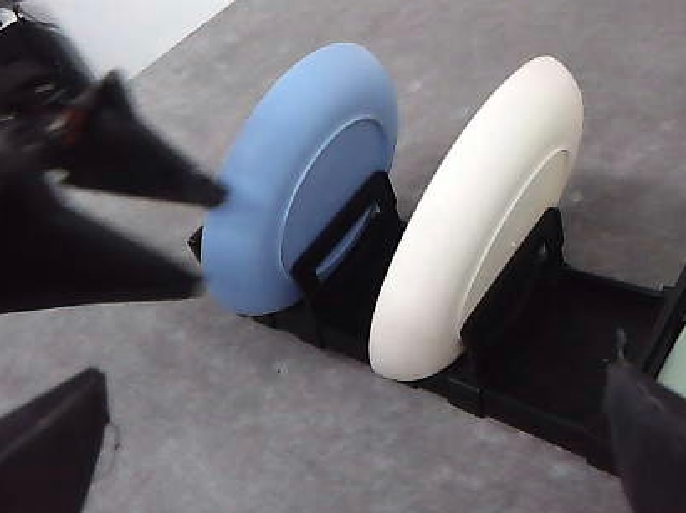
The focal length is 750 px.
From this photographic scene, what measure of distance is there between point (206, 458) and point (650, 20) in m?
0.55

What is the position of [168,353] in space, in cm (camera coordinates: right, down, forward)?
(-13.5, 7.5, 59.4)

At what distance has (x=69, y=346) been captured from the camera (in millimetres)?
641

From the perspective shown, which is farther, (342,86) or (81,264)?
(342,86)

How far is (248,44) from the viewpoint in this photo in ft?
3.14

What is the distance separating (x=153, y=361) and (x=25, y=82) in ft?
0.97

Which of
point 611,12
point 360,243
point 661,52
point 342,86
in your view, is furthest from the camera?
point 611,12

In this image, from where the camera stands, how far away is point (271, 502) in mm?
465

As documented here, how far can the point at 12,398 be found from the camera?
0.62 meters

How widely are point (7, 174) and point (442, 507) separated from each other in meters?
0.28

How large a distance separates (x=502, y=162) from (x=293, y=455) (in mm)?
239

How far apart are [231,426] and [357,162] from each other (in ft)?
0.65

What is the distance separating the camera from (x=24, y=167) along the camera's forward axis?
32.0 cm

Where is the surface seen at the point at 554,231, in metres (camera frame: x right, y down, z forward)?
(0.131, -0.016, 0.465)

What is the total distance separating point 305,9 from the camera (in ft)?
3.21

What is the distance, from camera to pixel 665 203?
532mm

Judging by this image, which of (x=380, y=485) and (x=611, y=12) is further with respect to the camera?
(x=611, y=12)

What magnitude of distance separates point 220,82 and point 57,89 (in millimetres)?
558

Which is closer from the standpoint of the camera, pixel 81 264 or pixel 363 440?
pixel 81 264

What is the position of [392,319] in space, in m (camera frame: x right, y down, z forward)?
(0.024, 0.031, 0.376)

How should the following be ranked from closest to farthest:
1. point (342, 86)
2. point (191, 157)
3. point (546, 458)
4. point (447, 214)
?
1. point (447, 214)
2. point (546, 458)
3. point (342, 86)
4. point (191, 157)

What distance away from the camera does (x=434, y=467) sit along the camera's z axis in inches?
17.62

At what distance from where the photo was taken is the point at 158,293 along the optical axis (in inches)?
13.26
